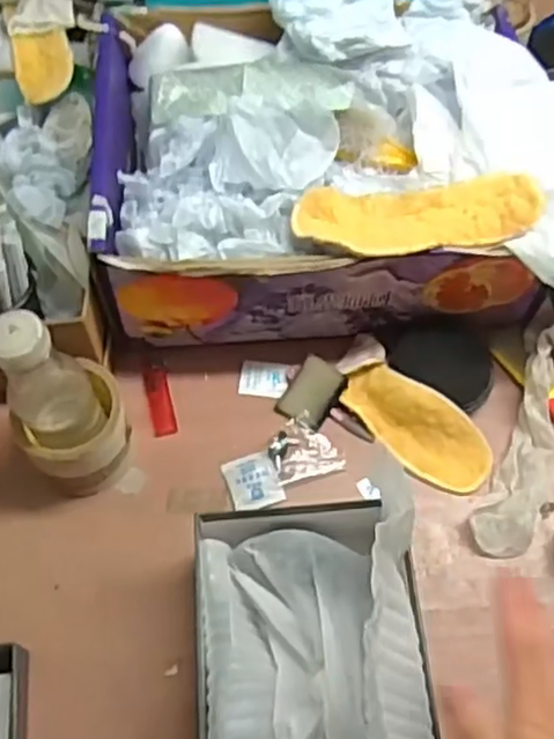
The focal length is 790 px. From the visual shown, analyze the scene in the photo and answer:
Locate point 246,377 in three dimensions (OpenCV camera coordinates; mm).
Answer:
(-28, 7, 745)

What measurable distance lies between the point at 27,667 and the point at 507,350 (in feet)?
1.602

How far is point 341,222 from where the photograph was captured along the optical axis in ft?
2.175

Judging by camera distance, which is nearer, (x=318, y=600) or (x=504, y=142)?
(x=318, y=600)

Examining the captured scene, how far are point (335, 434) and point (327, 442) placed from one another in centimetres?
1.2

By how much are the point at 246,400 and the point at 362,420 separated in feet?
0.353

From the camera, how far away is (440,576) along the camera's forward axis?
0.657m

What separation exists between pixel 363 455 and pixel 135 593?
22.4cm

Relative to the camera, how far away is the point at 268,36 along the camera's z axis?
2.515ft

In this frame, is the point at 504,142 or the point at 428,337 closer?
the point at 504,142

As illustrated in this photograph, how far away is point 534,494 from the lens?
0.689m

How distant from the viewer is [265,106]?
0.680 metres

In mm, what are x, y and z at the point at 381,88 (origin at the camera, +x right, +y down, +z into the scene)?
(94, -254, 710)

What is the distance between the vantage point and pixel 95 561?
0.662 m

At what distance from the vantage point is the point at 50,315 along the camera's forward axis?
0.750 meters

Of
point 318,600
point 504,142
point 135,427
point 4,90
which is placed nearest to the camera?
point 318,600

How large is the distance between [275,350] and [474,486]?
0.221 metres

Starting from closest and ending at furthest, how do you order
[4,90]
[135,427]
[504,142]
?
[504,142]
[135,427]
[4,90]

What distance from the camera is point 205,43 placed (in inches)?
30.31

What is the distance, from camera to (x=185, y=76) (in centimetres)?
73.9

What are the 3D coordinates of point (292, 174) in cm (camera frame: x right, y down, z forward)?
(1.3, -16.2, 65.5)

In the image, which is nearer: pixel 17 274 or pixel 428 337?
pixel 17 274

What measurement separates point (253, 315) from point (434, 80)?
27.3 cm
